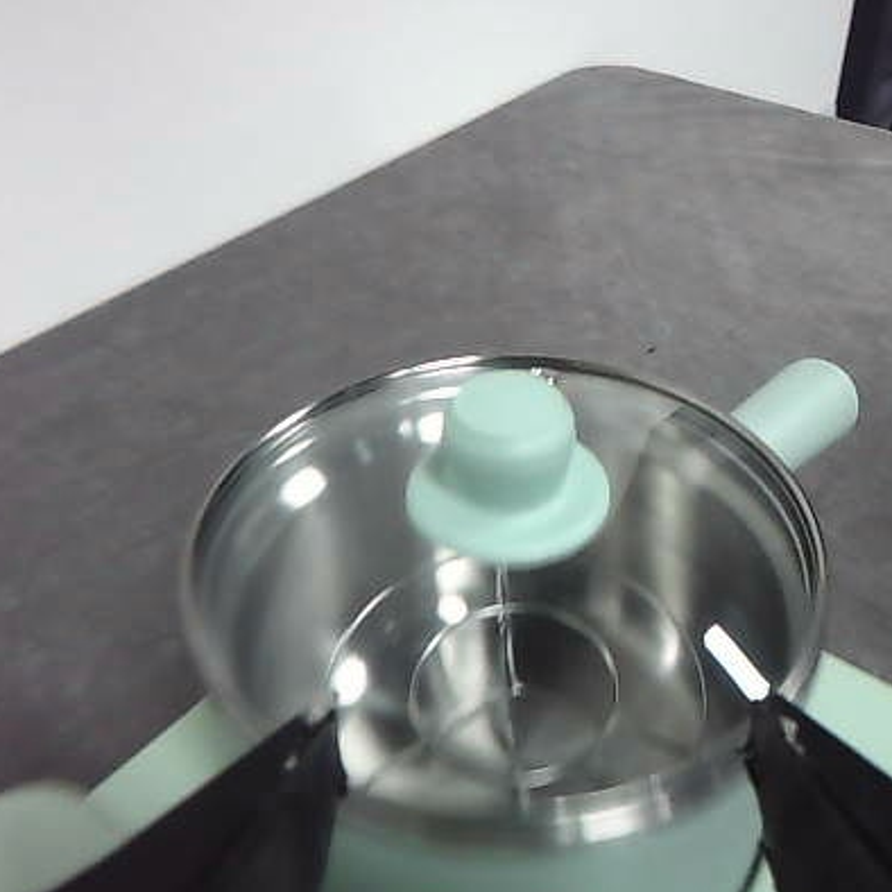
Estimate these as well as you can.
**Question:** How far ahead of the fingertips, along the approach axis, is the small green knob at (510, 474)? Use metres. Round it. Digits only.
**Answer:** 0.11

